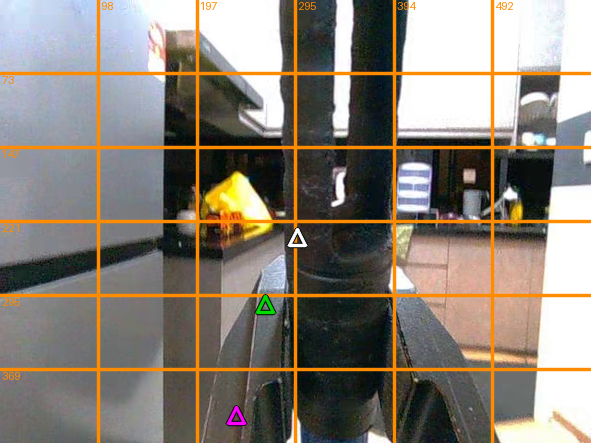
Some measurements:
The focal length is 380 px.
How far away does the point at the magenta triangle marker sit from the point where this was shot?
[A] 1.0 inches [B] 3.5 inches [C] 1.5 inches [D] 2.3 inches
D
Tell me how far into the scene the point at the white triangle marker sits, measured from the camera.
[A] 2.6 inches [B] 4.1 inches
A
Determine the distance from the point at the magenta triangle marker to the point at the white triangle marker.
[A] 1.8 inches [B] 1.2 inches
B
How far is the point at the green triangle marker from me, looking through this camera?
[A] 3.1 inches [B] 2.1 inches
A
